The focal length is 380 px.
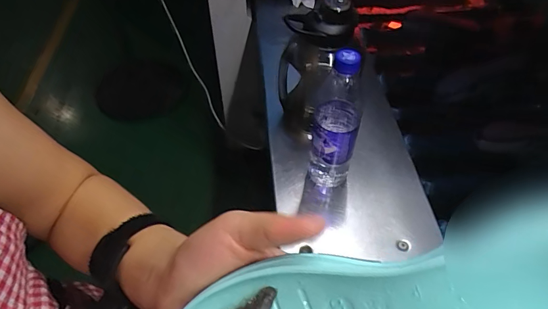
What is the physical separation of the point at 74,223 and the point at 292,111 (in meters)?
0.462

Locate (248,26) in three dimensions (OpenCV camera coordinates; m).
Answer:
(-0.076, -0.374, 1.103)

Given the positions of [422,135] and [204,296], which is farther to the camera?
[422,135]

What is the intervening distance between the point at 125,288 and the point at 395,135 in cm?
57.1

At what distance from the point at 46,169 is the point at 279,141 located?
17.74 inches

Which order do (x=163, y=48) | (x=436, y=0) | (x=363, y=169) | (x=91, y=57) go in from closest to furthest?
(x=363, y=169) < (x=436, y=0) < (x=163, y=48) < (x=91, y=57)

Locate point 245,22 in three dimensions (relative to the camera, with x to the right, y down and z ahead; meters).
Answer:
(-0.084, -0.385, 1.102)

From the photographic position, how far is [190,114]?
2136 millimetres

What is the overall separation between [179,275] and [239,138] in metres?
1.238

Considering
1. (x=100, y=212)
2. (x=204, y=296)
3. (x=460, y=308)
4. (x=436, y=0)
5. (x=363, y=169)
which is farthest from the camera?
(x=436, y=0)

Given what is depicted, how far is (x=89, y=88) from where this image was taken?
230.9 cm

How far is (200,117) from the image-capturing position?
210.1 cm

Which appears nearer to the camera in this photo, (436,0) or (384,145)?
(384,145)

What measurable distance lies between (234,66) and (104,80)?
1.356 m

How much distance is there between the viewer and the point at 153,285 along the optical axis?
22.5cm

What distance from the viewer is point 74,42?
222.1 cm

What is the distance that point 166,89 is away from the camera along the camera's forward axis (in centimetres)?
214.3

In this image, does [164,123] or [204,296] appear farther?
[164,123]

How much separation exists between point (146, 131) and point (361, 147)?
6.137ft

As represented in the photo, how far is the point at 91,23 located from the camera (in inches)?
85.18

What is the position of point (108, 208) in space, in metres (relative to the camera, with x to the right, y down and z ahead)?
(-0.132, 0.043, 0.300)

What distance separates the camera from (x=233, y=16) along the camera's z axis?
3.663 ft

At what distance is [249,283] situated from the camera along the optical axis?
7.65 inches
